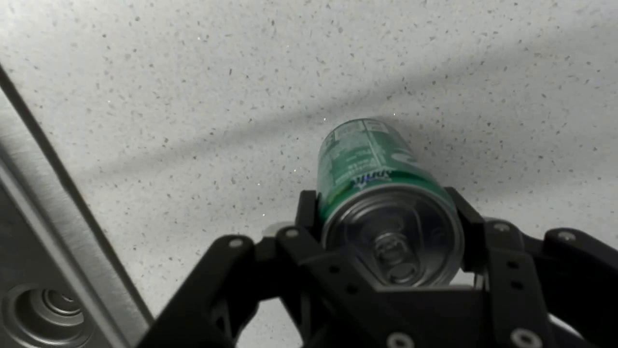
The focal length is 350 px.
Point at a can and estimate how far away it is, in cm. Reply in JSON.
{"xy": [387, 210], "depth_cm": 13.3}
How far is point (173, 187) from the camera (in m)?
0.251
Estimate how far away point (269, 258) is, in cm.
11.8
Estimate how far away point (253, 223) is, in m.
0.265
